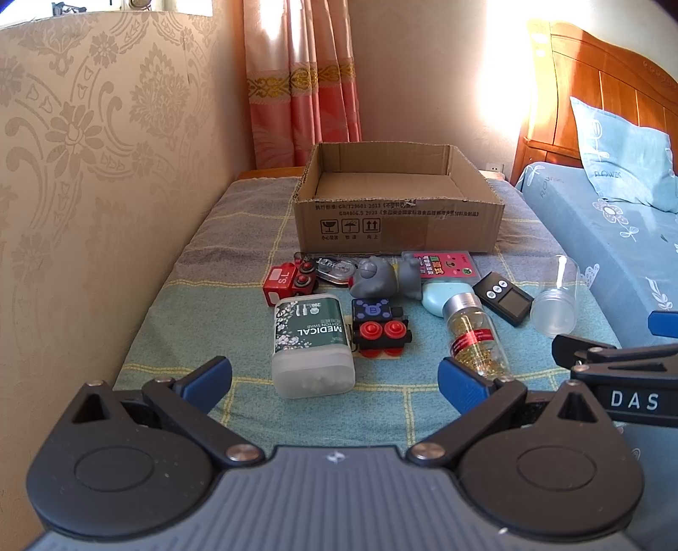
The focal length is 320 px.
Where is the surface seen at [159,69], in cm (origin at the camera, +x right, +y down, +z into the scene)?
(-24.5, -29.9, 31.2)

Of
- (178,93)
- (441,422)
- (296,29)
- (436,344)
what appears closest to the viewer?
(441,422)

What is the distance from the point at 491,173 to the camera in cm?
59.4

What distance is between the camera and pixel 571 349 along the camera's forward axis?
129 millimetres

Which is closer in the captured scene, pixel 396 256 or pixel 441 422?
pixel 441 422

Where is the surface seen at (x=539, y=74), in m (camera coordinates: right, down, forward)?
(0.752, -0.772, 0.782)

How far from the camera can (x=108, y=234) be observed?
11.00 inches

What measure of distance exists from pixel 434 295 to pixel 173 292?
0.30 m

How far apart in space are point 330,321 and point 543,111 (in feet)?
3.90

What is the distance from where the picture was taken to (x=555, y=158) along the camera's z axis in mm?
942

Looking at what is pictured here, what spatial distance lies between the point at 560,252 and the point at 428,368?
301 mm

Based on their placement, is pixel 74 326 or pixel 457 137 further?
pixel 457 137

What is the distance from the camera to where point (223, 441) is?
0.06m

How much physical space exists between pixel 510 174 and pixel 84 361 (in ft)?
5.10

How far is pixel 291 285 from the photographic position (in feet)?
1.06

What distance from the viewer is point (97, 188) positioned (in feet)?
0.83

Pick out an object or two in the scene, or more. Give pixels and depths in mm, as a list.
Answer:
- carton (398, 203): 338 mm
- swab box (311, 346): 242 mm

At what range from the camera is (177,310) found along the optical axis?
334mm
